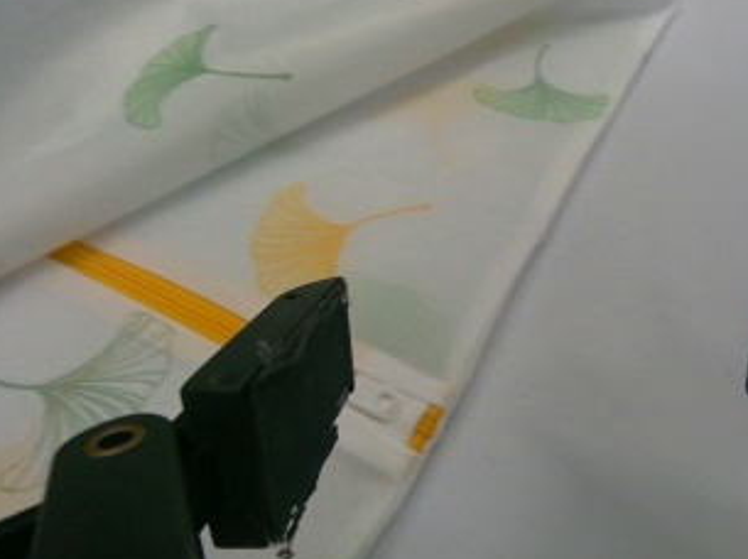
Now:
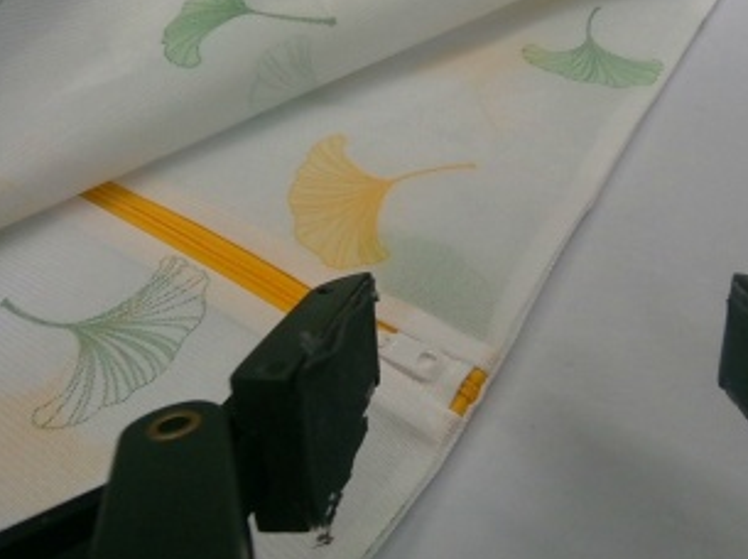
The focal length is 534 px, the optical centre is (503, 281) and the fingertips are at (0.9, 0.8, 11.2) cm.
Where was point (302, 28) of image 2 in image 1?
[259, 84]
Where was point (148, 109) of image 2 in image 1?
[111, 170]
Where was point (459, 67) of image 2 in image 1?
[414, 111]
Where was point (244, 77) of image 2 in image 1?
[203, 133]
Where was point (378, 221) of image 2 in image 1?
[338, 267]
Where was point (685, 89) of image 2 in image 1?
[633, 120]
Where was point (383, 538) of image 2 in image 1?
out of view
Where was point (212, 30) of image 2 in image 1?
[171, 91]
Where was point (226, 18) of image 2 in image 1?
[185, 78]
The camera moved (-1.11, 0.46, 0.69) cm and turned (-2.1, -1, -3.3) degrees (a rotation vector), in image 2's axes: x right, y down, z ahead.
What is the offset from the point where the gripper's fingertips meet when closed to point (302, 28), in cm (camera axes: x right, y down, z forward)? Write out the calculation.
In image 1: (259, 84)
Lens distortion: small
With the camera's turn undone = (259, 84) rotated by (2.1, 1, 3.3) degrees = (279, 49)
Disparity in x = 279 − 302 = -23 px
Pixels from centre = 279 − 503 = -224 px
Depth = (focal length × move right − pixels from centre × move ahead) ÷ disparity = (534 × (-1.11) − (-224) × 0.69) ÷ (-23) = (-592.74 − (-154.56)) ÷ (-23) = -438.18 ÷ (-23) = 19.1 cm
Right of the camera = (x − centre x) × depth ÷ focal length = (302 − 503) × 19.1 ÷ 534 = -7.2 cm
Down from the camera = (y − centre y) × depth ÷ focal length = (28 − 281) × 19.1 ÷ 534 = -9.0 cm
Offset = (right, down, depth) − fingertips = (-7.2, -9.0, 19.1) − (0.9, 0.8, 11.2) = (-8.1, -9.8, 7.9) cm
Between the fingers? no
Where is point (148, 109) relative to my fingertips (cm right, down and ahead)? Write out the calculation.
In image 1: (111, 170)
Lens distortion: small
With the camera's turn undone = (111, 170) rotated by (2.1, 1, 3.3) degrees = (129, 129)
Disparity in y = 129 − 109 = 20 px
Pixels from centre = 129 − 281 = -152 px
Depth = (focal length × move down − pixels from centre × move ahead) ÷ disparity = (534 × 0.46 − (-152) × 0.69) ÷ 20 = (245.64 − (-104.88)) ÷ 20 = 350.52 ÷ 20 = 17.5 cm
Right of the camera = (x − centre x) × depth ÷ focal length = (148 − 503) × 17.5 ÷ 534 = -11.6 cm
Down from the camera = (y − centre y) × depth ÷ focal length = (109 − 281) × 17.5 ÷ 534 = -5.6 cm
Offset = (right, down, depth) − fingertips = (-11.6, -5.6, 17.5) − (0.9, 0.8, 11.2) = (-12.5, -6.4, 6.3) cm
Between the fingers? no
